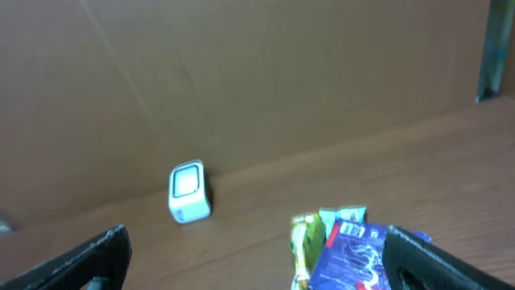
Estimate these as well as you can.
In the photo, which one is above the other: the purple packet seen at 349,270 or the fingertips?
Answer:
The fingertips
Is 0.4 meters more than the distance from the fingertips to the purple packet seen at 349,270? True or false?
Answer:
True
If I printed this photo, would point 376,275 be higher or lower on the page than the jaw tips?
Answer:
Lower
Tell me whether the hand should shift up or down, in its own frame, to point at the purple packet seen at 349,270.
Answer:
Down
